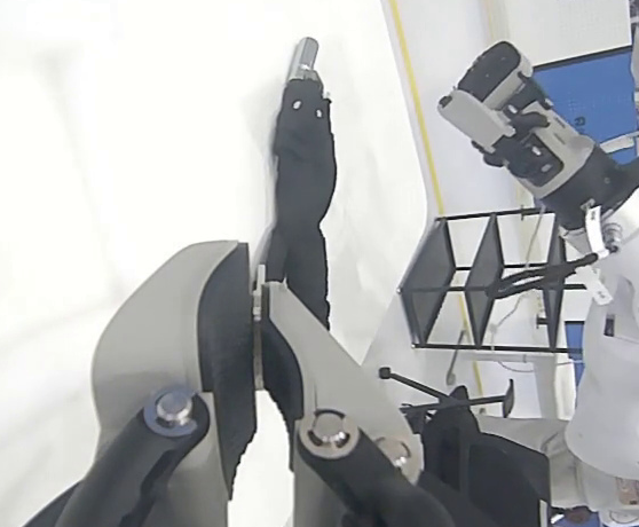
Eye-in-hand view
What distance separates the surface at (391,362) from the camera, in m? The depth is 2.444 metres.
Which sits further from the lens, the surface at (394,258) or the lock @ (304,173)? The surface at (394,258), I'd say.
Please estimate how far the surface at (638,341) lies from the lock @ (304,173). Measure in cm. ~30.4 centimetres
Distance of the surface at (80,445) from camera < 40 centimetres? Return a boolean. True
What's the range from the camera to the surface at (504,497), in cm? Its depth is about 189.5 centimetres.
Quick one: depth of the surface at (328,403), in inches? Maybe 3.8 inches.
